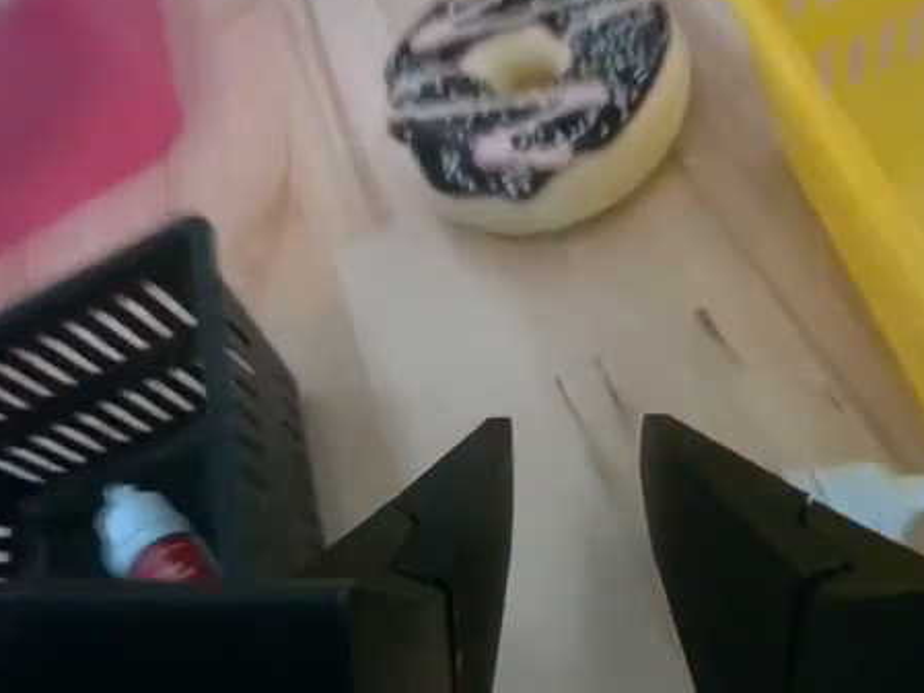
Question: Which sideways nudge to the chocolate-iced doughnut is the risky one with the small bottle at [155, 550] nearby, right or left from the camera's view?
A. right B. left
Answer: B. left

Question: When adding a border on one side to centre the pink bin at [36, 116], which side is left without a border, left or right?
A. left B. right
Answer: B. right

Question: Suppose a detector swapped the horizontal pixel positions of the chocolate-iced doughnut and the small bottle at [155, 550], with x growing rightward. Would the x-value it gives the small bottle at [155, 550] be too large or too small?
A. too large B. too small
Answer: A. too large

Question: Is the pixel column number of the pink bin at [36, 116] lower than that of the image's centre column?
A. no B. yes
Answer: B. yes

